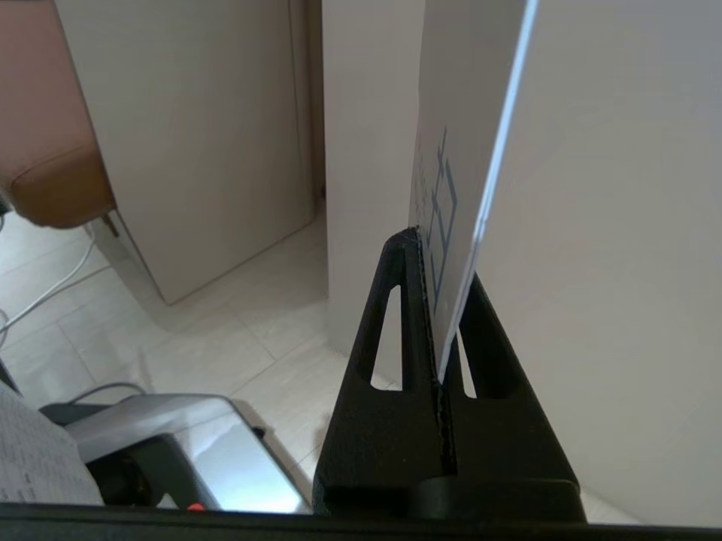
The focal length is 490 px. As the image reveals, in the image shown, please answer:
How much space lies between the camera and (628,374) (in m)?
0.583

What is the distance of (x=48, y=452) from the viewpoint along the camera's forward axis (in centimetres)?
37.4

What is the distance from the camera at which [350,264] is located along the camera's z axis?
74.7cm

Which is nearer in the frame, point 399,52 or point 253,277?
point 399,52

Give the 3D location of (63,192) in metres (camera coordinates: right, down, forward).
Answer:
(-0.489, -0.128, 0.804)

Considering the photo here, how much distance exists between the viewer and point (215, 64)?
86.2 centimetres

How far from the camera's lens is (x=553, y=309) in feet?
1.884

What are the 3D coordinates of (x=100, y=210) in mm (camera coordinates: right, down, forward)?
(-462, -106, 867)

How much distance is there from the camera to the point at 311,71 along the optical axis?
1.016 meters

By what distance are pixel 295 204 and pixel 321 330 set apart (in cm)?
34.7

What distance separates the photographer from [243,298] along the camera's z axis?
1122 millimetres

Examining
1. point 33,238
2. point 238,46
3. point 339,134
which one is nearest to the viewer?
point 339,134

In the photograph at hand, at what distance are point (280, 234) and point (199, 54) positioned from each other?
20.02 inches

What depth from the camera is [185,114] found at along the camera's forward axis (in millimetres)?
875

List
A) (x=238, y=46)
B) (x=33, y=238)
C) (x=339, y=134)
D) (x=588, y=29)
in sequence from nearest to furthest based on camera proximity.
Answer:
1. (x=588, y=29)
2. (x=339, y=134)
3. (x=238, y=46)
4. (x=33, y=238)

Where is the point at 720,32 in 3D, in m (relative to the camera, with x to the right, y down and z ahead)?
(0.232, -0.153, 0.302)

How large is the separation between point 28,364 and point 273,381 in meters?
0.502

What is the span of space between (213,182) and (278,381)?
0.432 metres

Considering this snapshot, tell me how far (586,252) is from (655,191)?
9.9cm

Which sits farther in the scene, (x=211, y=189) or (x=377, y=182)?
(x=211, y=189)

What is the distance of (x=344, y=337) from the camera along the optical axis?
3.138ft

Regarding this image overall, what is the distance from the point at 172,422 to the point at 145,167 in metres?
0.454

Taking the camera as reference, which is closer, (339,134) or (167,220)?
(339,134)
